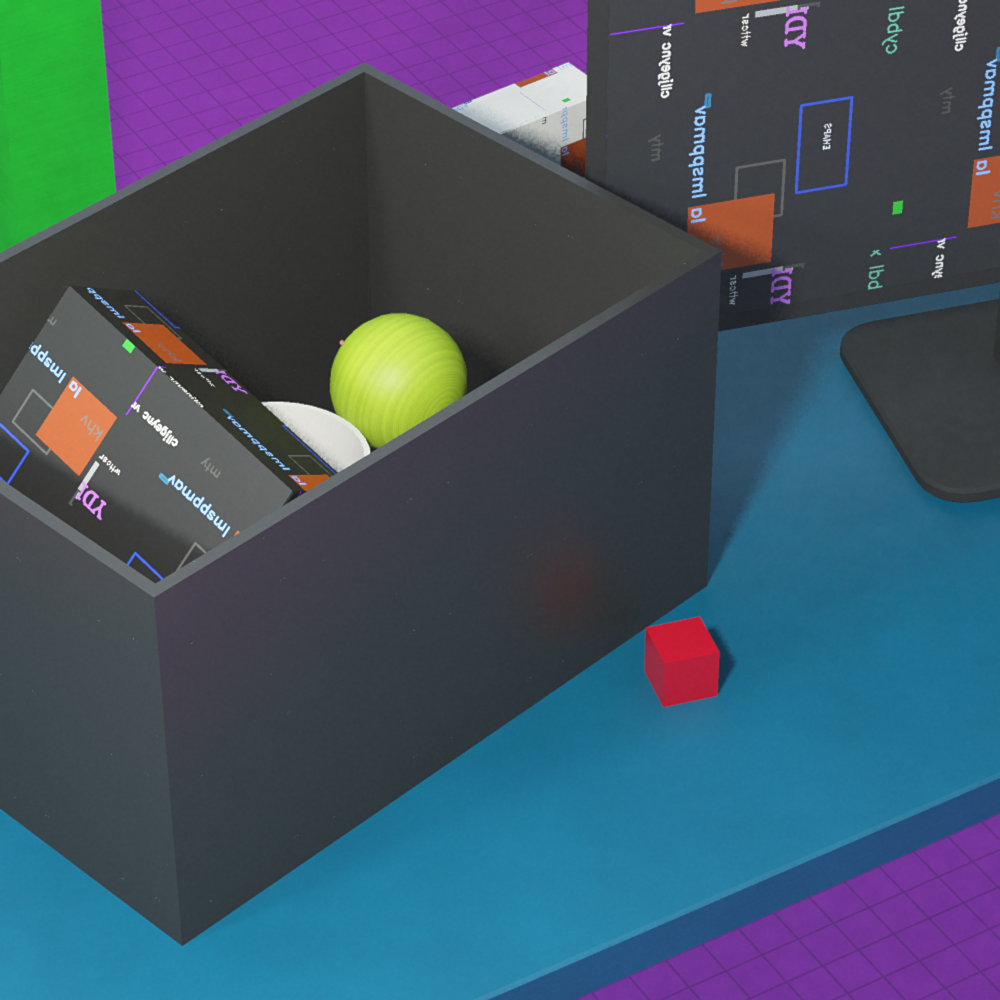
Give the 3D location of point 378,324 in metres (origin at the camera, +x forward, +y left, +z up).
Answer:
(1.794, 0.061, 0.088)

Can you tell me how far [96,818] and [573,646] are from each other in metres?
0.282

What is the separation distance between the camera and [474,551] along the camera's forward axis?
1761mm

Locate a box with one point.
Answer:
(143, 435)

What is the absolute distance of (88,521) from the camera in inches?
67.17

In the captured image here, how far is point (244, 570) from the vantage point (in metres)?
1.631

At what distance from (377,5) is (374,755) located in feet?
8.189

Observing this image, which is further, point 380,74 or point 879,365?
point 879,365

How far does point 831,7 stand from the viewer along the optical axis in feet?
6.111

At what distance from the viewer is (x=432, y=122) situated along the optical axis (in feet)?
6.284

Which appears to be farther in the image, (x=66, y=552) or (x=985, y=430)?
(x=985, y=430)

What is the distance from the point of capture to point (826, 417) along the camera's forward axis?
6.754ft

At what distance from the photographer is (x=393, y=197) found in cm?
197.2

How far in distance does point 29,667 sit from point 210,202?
0.309m

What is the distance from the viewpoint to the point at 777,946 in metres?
2.972

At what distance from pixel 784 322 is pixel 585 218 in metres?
0.303

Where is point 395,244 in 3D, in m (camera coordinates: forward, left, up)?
(1.991, 0.058, 0.142)

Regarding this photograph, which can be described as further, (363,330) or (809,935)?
(809,935)
